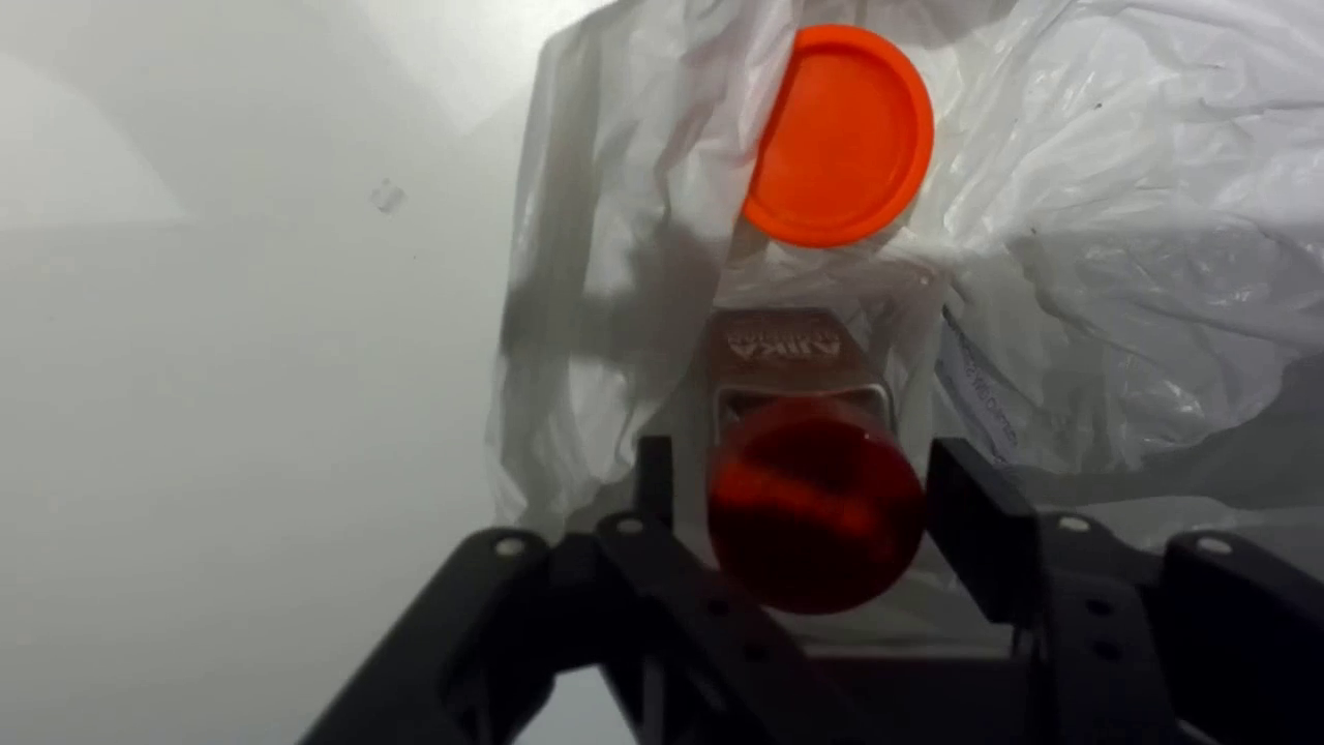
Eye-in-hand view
**Determine the physical width of the red cap located at column 815, row 493.**
4 cm

**So how far away from us is the red cap located at column 815, row 493 in this picture?
Options: 15 cm | 9 cm**
15 cm

